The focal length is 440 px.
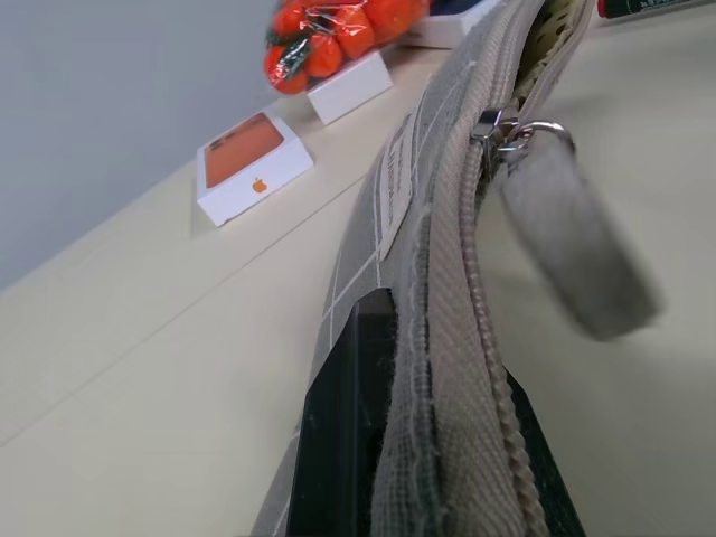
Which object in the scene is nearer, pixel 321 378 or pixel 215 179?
pixel 321 378

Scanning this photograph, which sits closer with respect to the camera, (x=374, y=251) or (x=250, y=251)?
(x=374, y=251)

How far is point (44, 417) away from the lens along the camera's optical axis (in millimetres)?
271

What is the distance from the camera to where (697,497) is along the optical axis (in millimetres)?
90

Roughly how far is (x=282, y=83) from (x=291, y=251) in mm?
196

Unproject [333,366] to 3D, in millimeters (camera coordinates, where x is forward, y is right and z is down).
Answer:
(71, -4, 15)

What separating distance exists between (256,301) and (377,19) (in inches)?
10.78

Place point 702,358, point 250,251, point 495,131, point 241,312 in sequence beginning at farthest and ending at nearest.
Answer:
point 250,251
point 241,312
point 702,358
point 495,131

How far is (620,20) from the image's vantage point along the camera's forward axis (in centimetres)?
28.0

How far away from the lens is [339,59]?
1.273 feet

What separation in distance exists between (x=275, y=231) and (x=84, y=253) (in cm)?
36.3

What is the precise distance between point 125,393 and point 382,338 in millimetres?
225

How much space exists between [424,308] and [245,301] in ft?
0.664

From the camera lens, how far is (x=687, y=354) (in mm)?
109

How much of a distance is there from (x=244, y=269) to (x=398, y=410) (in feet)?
0.781

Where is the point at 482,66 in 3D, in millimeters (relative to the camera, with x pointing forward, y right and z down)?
(92, 26, -43)

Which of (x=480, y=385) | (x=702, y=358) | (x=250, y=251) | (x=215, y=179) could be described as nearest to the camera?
(x=480, y=385)

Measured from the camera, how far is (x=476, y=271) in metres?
0.068

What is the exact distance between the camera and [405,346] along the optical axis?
0.065 m

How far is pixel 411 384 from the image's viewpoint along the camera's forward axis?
0.060 metres

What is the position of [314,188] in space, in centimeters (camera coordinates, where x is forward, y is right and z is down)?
(32.5, -3.1, -6.1)

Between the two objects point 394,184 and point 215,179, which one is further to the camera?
point 215,179

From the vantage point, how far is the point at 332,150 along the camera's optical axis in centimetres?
36.4
